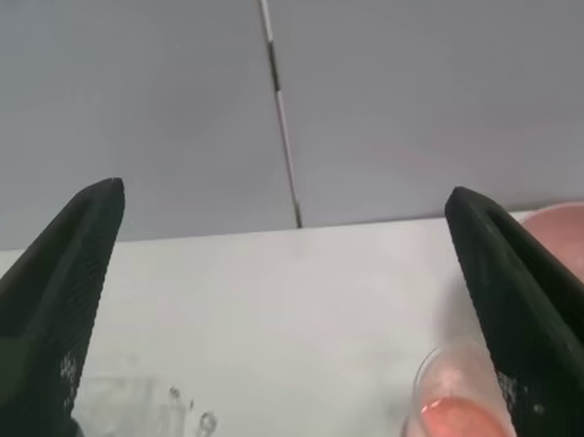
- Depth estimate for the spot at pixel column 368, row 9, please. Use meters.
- Maybe 0.300 m.
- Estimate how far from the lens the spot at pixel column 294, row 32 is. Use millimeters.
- Approximately 310 mm.
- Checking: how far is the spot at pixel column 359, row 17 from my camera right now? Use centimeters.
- That's 30.4 cm.
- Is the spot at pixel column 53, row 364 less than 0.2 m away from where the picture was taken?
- yes
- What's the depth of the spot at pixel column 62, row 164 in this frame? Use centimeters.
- Estimated at 39.9 cm.
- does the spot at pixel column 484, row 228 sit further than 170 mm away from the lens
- no
